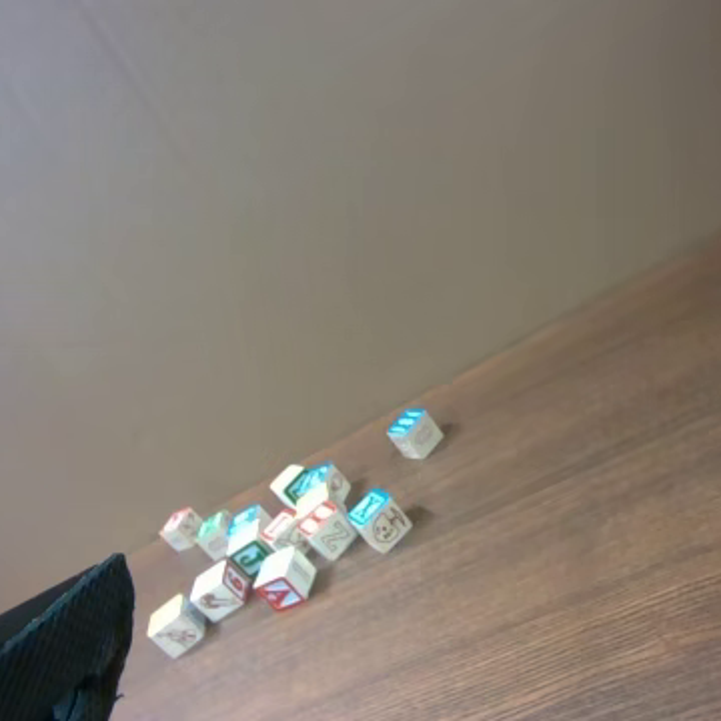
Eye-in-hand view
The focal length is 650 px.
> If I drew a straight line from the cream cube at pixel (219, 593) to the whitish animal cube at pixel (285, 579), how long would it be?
8.5 cm
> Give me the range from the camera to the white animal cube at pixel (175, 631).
50.6 cm
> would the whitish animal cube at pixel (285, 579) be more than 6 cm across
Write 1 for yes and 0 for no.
0
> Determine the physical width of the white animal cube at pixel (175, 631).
3.8 cm
